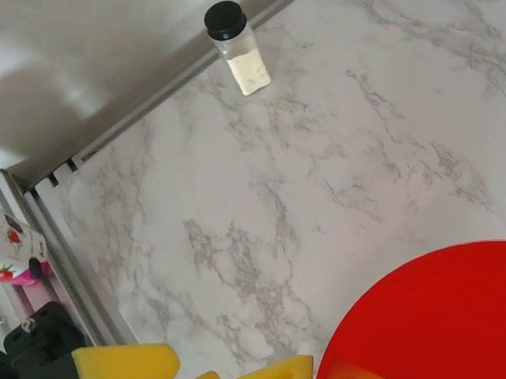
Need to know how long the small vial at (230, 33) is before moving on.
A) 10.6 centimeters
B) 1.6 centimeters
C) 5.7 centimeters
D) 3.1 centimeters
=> A) 10.6 centimeters
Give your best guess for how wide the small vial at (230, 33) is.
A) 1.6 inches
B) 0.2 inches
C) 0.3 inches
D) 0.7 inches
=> A) 1.6 inches
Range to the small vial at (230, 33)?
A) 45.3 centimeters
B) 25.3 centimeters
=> A) 45.3 centimeters
